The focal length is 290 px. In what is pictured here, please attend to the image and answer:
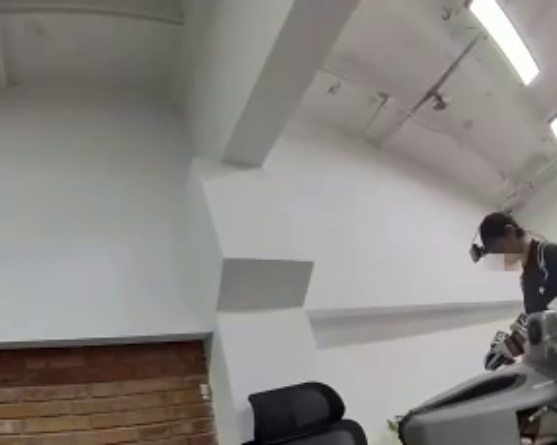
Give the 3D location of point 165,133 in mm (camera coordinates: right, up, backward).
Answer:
(-645, 564, -1728)

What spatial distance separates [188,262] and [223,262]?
261 millimetres

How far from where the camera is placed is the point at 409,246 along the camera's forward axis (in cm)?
221.4

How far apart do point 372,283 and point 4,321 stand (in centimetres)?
176.4

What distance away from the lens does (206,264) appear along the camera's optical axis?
1.12 metres

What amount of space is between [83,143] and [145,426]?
4.736 feet

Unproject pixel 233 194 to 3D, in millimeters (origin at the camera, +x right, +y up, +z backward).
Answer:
(-184, 122, -1275)

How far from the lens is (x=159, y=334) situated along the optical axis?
0.93 meters

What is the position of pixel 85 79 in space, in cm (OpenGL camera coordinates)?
(-119.9, 106.7, -171.4)

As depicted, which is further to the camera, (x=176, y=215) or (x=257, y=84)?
(x=176, y=215)

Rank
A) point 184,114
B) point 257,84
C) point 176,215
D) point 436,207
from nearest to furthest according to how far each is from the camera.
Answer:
point 257,84
point 176,215
point 184,114
point 436,207

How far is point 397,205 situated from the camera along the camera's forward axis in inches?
99.89

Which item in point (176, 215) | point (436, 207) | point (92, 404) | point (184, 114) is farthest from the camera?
point (436, 207)

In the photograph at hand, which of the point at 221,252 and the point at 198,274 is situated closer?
the point at 221,252

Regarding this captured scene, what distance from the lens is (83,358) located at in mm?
834

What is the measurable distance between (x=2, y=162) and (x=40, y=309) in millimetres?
859

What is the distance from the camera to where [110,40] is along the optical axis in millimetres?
1621

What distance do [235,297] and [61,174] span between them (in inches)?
39.83

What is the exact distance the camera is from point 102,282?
37.19 inches

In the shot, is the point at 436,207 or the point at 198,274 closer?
the point at 198,274

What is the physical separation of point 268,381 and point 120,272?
708 millimetres

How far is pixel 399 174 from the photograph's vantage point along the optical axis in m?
3.03

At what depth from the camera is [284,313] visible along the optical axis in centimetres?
120.7
